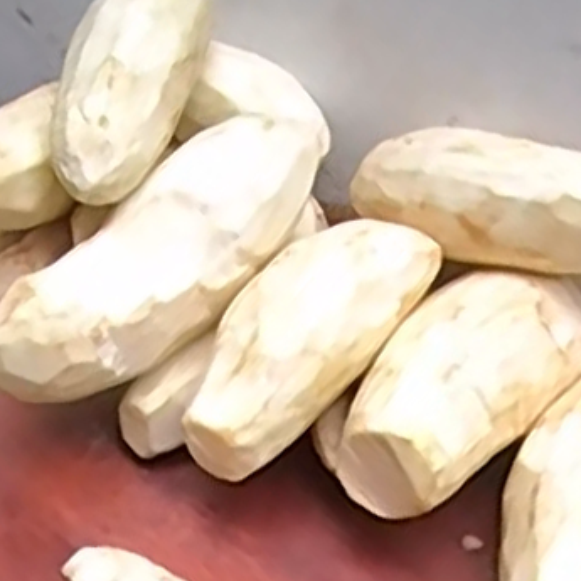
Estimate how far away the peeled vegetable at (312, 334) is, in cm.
47.7
